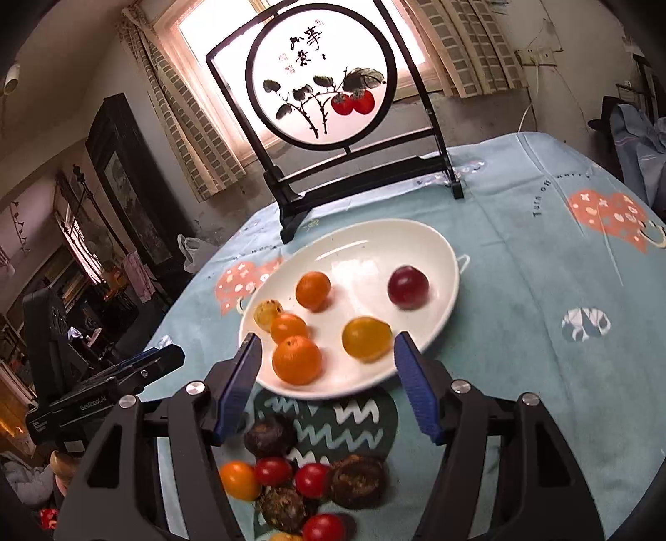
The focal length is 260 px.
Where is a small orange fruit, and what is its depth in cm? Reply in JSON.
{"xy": [238, 480], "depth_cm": 14.4}
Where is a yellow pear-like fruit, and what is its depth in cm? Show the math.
Location: (268, 310)
Edges: (258, 326), (275, 300)
Size in pixels = sqrt((275 - 258)^2 + (326 - 300)^2) = 31 px
Physical size ≈ 3.7 cm
Distance from the camera = focal length * physical size / size in pixels = 260 * 3.7 / 31 = 31.0 cm
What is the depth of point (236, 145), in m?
1.170
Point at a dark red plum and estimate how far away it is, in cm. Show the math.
Location: (407, 287)
Edges: (408, 265), (408, 310)
Size in pixels = 310 - 265 = 45 px
Physical size ≈ 4.2 cm
Distance from the camera = focal length * physical size / size in pixels = 260 * 4.2 / 45 = 24.3 cm
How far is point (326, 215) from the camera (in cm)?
52.4
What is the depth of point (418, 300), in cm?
22.6
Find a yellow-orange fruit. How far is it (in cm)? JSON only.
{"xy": [366, 338], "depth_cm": 19.8}
